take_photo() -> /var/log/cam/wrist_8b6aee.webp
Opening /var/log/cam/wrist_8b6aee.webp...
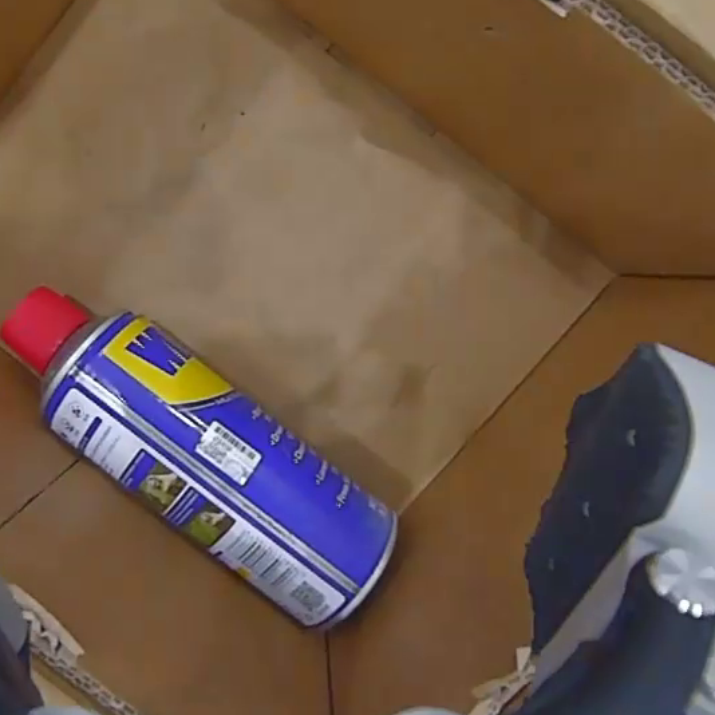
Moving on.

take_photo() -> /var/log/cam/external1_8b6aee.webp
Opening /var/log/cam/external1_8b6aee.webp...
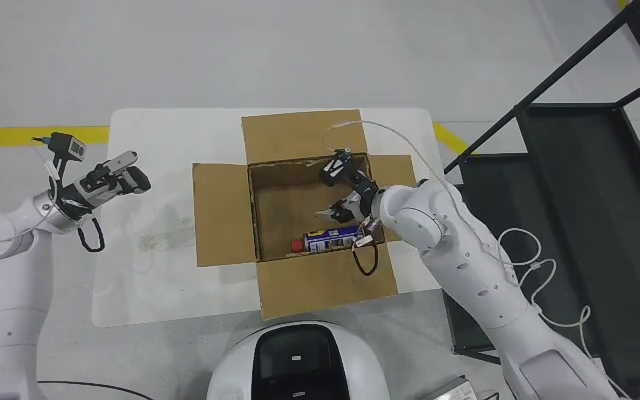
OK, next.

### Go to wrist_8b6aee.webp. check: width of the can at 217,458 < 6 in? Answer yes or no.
Yes.

